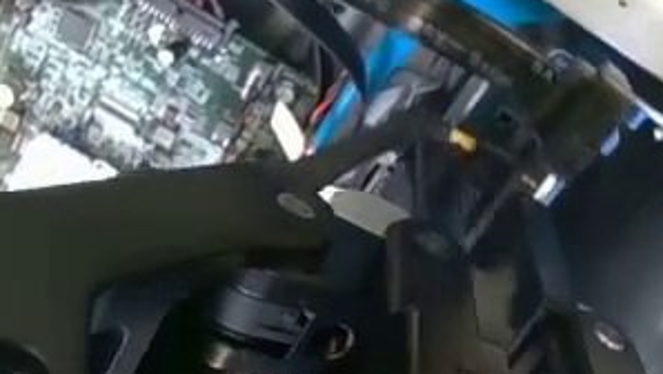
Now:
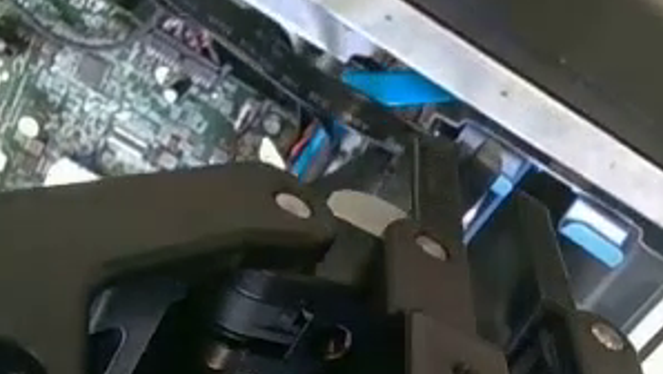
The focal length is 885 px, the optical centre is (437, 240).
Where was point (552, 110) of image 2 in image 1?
out of view
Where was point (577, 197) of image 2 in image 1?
out of view
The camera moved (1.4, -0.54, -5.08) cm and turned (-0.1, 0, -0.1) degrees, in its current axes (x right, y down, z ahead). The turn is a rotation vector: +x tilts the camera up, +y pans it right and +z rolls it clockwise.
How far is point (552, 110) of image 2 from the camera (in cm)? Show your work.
Same point in image 1: out of view, so can't triangulate
Depth: about 18.4 cm
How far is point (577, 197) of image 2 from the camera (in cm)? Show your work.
Same point in image 1: out of view, so can't triangulate
Depth: about 21.0 cm
